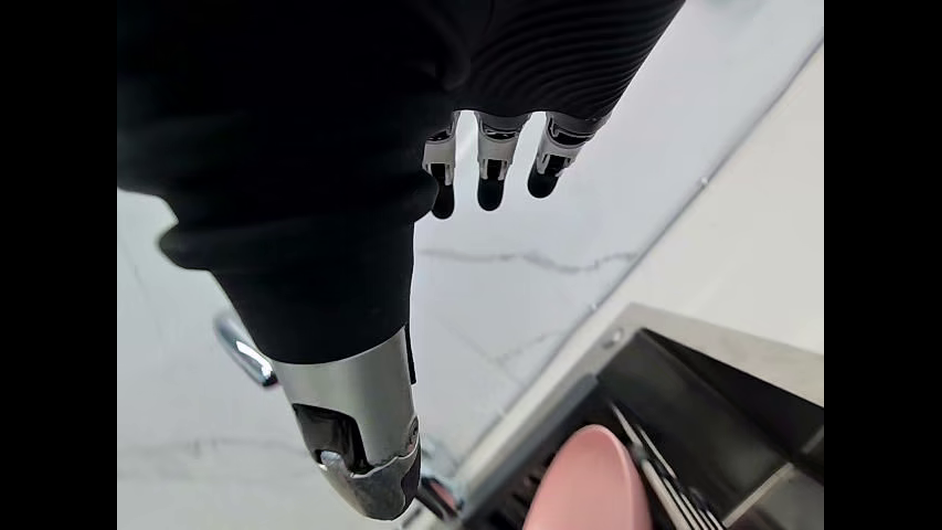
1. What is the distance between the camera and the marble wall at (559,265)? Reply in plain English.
The camera sees the marble wall at (559,265) at a depth of 0.496 m.
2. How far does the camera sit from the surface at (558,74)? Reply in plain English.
From where the picture was taken, the surface at (558,74) is about 0.073 m away.
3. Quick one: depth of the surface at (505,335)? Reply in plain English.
The camera is separated from the surface at (505,335) by 0.510 m.
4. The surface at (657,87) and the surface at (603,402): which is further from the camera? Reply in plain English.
Depth comparison of the surface at (657,87) and the surface at (603,402): the farther is the surface at (657,87).
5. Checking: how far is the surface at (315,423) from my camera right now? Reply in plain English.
From the viewpoint of this photo, the surface at (315,423) is 0.068 m away.
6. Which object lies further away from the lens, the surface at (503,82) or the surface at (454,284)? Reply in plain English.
Given the surface at (503,82) and the surface at (454,284), the farther one from the lens is the surface at (454,284).
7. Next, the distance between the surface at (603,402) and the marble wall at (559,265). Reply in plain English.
Measured in 3D, the distance from the surface at (603,402) to the marble wall at (559,265) is 0.223 m.
